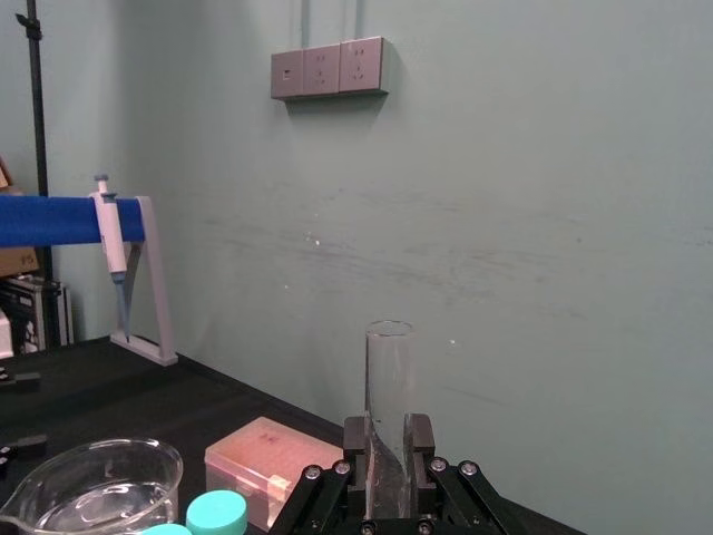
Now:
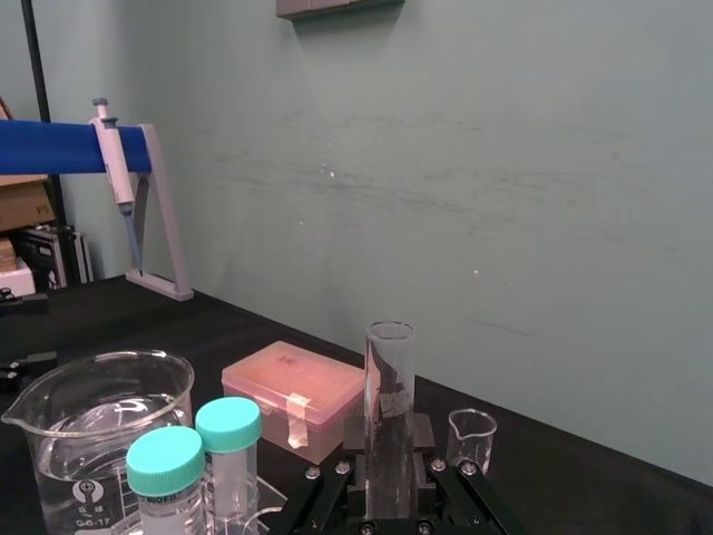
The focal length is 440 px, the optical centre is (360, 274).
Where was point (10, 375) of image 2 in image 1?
[1, 460]
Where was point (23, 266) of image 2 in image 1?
[2, 316]
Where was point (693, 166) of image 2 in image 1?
[646, 255]
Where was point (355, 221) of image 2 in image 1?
[339, 287]
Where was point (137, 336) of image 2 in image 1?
[121, 404]
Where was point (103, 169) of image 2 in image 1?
[98, 240]
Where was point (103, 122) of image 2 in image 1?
[102, 196]
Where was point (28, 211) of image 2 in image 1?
[12, 260]
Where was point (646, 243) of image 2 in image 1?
[609, 322]
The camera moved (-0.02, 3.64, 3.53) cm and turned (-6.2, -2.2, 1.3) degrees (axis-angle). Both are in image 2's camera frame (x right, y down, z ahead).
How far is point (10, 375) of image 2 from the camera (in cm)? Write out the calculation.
In image 1: (1, 460)
Lens distortion: small
Without the rotation = (1, 460) rotated by (6.2, 2.2, -1.3) degrees = (45, 409)
Shift in x = 45 - 10 = 35 px
Pixels from centre = 45 - 360 = -315 px
Depth = (focal length × move right - pixels from centre × move ahead) / shift = (440 × (-0.02) - (-315) × 3.53) / 35 = (-8.8 - (-1111.95)) / 35 = 1103.15 / 35 = 31.5 cm
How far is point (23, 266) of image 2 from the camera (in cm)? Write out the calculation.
In image 1: (2, 316)
Lens distortion: small
Without the rotation = (2, 316) rotated by (6.2, 2.2, -1.3) degrees = (31, 275)
Shift in y = 275 - 266 = 9 px, too small to triangulate
Depth by eye ≈ 151.8 cm
